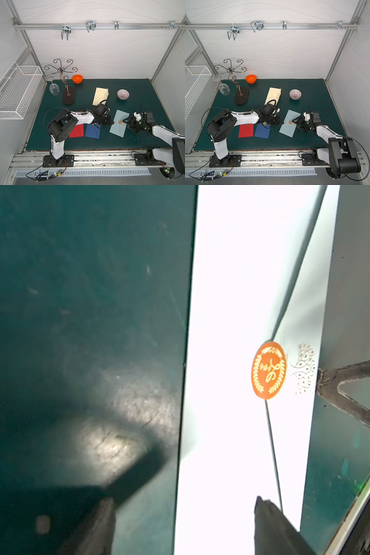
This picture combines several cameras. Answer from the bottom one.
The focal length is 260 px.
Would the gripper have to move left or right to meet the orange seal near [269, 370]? right
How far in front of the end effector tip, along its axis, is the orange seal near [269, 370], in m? 0.068
